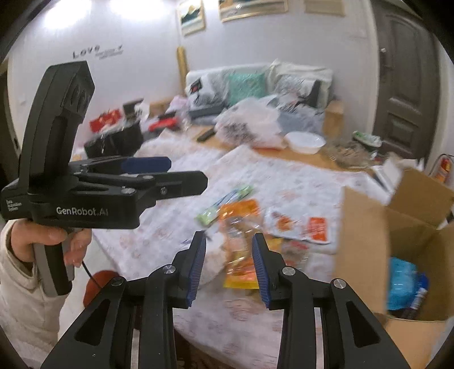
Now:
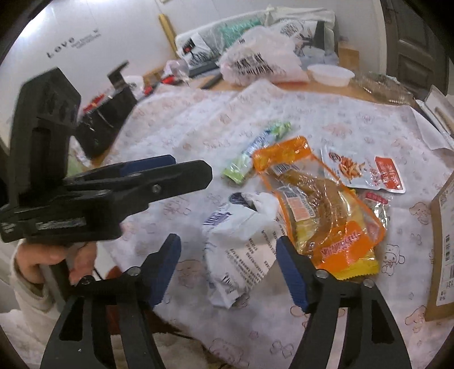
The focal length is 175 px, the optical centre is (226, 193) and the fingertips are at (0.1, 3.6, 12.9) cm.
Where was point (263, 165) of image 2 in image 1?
[224, 215]
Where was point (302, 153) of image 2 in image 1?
[252, 210]
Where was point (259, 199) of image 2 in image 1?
[214, 235]
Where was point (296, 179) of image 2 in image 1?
[241, 227]
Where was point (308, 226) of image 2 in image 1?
[240, 255]
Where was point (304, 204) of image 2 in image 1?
[242, 242]
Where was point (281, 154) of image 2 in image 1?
[238, 210]
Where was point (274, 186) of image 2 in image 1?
[227, 230]
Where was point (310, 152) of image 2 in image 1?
[258, 211]
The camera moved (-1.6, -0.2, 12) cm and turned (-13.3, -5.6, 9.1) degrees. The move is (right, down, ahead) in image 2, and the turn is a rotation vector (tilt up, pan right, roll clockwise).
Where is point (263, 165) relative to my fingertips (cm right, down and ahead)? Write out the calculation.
Match in image 1: (224, 215)
Lens distortion: small
Without the rotation = (224, 215) rotated by (13.3, 5.6, -9.1) degrees = (241, 173)
Shift in x = 241 - 263 = -22 px
Pixels from centre = 241 - 226 = 15 px
Depth = (focal length * move right - pixels from centre * move ahead) / shift = (175 * (-1.6) - 15 * 12) / (-22) = (-280 - 180) / (-22) = -460 / (-22) = 20.9 cm
Right of the camera: about 4.5 cm
Down from the camera: about -3.5 cm
Offset = (right, down, depth) - fingertips = (4.5, -3.5, 20.9) - (0.1, 3.6, 12.9) = (4.4, -7.1, 8.0) cm
Is that point where the fingertips would close? no
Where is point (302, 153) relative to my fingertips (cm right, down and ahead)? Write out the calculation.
Match in image 1: (252, 210)
Lens distortion: too large to triangulate
Estimated depth: about 20.4 cm
Right of the camera: about 9.7 cm
Down from the camera: about -5.1 cm
Offset = (right, down, depth) - fingertips = (9.7, -5.1, 20.4) - (0.1, 3.6, 12.9) = (9.6, -8.7, 7.5) cm
Is that point where the fingertips would close? no
